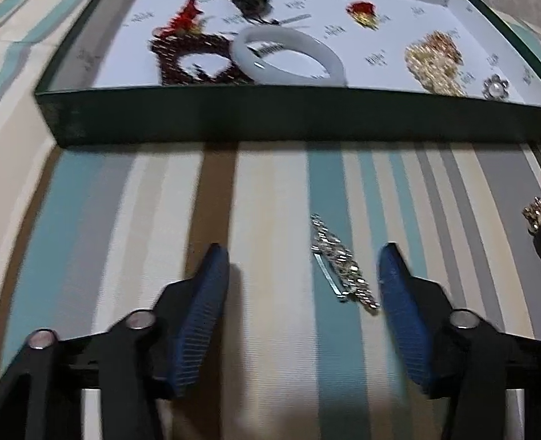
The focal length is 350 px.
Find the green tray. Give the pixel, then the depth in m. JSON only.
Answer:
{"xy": [304, 125], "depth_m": 0.161}

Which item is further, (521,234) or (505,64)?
(505,64)

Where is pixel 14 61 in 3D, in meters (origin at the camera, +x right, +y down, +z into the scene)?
(-0.191, -0.103, 0.187)

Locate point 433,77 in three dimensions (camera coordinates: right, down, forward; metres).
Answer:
(0.105, -0.090, 0.196)

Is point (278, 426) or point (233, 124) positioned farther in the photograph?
point (233, 124)

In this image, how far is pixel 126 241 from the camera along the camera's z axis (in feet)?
0.447

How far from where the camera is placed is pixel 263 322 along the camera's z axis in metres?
0.126

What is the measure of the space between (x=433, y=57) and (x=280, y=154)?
5.28 inches

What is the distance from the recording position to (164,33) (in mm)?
188

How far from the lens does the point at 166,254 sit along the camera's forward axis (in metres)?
0.136

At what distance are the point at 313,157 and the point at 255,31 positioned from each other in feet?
0.302

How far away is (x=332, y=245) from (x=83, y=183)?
0.378 feet

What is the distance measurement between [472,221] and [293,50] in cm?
15.4

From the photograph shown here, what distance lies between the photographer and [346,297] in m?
0.133

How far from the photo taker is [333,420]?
0.355 feet

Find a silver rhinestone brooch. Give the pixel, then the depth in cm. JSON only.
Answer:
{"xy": [343, 268], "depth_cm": 13.7}

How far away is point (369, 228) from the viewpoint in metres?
0.150

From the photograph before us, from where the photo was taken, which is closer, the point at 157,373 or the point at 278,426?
the point at 157,373

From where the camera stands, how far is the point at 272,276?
0.445 feet
